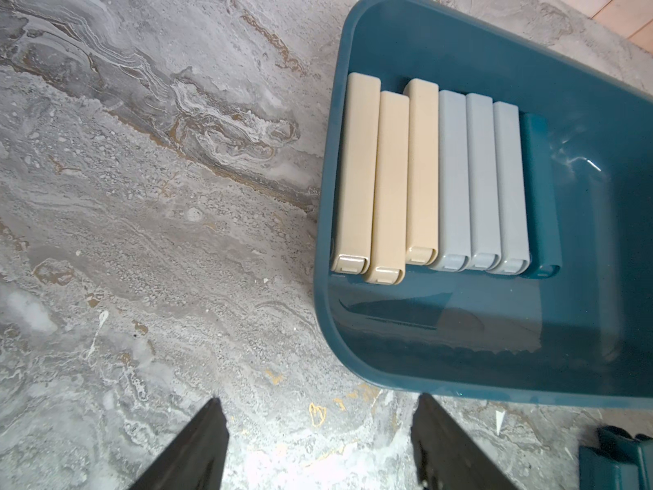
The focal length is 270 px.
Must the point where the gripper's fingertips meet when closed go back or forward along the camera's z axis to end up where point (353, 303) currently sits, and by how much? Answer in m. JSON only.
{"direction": "forward", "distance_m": 0.124}

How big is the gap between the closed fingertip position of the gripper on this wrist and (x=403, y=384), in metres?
0.073

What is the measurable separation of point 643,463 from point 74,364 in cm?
45.1

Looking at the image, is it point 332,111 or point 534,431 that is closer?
point 332,111

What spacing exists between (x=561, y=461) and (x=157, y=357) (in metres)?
0.356

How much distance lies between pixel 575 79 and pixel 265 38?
26.1 cm

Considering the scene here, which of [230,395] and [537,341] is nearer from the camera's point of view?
[230,395]

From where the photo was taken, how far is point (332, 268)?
197mm

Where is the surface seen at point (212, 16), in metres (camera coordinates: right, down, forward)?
(-0.096, -0.180, 0.232)

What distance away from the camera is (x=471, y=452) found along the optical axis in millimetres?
68

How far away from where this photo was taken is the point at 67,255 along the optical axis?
17.9 cm

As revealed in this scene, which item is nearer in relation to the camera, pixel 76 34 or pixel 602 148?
pixel 76 34

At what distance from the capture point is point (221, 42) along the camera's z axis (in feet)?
0.757

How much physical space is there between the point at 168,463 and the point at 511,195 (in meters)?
0.263

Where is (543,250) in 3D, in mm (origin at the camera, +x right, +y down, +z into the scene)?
(179, 4, 229)

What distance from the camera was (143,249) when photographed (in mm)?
191

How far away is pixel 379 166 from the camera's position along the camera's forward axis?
0.207 m

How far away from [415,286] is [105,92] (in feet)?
0.911

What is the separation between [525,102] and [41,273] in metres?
0.393

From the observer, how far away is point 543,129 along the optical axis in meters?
0.254

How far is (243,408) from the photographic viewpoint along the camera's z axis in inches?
7.56

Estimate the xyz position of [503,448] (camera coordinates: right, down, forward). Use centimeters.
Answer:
(15.4, 16.6, 23.9)

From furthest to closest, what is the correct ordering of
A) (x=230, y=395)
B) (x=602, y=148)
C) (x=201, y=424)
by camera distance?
(x=602, y=148)
(x=230, y=395)
(x=201, y=424)

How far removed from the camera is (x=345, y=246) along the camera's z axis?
18.8cm

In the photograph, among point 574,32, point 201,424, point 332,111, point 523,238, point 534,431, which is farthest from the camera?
point 574,32

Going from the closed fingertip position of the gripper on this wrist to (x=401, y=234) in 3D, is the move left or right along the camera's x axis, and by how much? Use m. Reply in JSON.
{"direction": "right", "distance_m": 0.056}

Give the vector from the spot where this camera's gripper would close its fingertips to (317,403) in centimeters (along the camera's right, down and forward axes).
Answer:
(-0.5, 6.0, 11.1)
